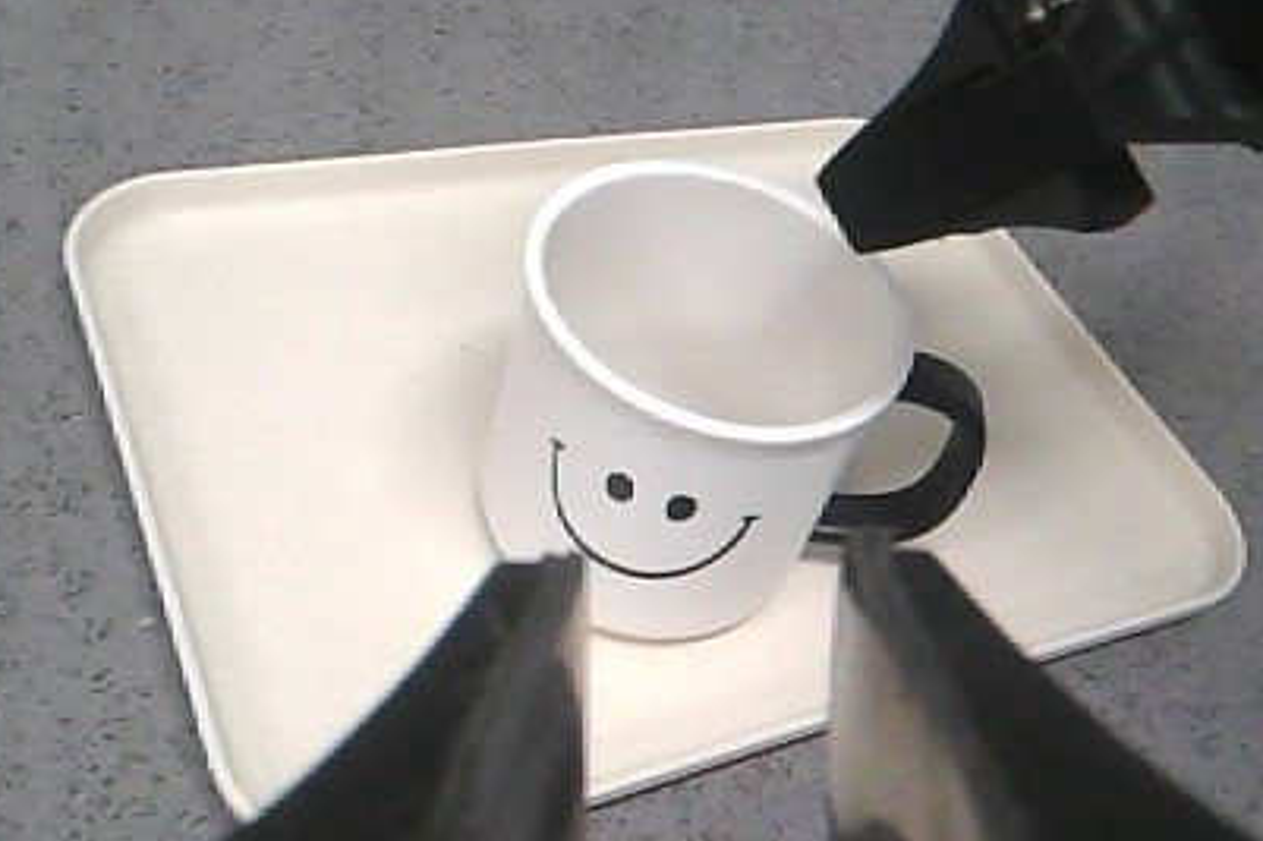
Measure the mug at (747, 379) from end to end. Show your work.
Real size ≈ 11.1 cm
Edges: (699, 634), (784, 191)
Apparent size = √((784 - 699)² + (634 - 191)²) = 451 px
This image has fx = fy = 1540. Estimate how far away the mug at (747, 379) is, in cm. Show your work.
Distance from the camera = focal length × real size / apparent size = 1540 × 11.1 / 451 = 37.9 cm
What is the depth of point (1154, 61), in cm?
25.7
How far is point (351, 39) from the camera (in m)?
0.532
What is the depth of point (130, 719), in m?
0.330
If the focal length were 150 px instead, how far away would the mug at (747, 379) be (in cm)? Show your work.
Distance from the camera = focal length × real size / apparent size = 150 × 11.1 / 451 = 3.7 cm
